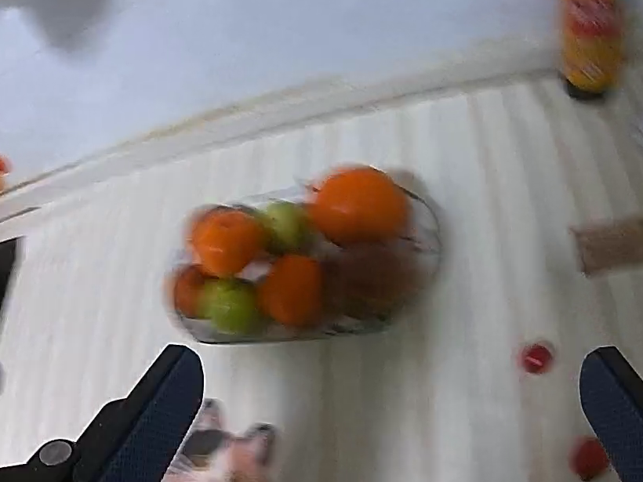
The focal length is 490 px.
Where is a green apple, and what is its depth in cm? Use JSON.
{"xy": [229, 303], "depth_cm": 39.1}
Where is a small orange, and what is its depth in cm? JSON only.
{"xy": [229, 239], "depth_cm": 38.5}
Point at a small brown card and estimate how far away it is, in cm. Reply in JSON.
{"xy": [626, 243], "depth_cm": 39.8}
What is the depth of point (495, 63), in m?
0.516
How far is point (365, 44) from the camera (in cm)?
50.1
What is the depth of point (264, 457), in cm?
37.4
